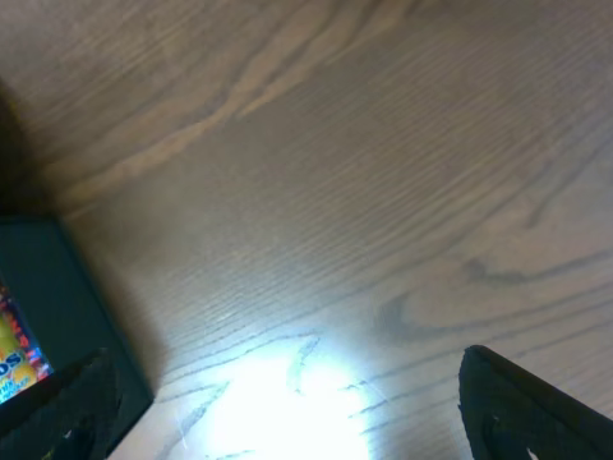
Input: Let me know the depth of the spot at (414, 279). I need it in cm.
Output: 32.2 cm.
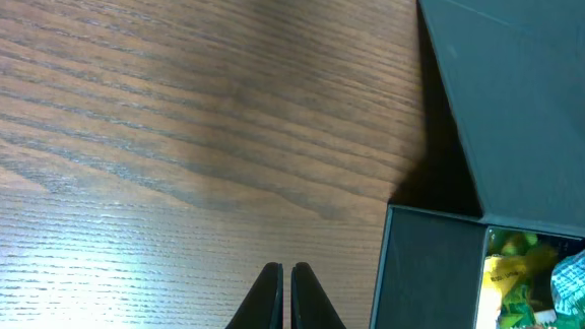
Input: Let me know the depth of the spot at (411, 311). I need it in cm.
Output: 21.1 cm.
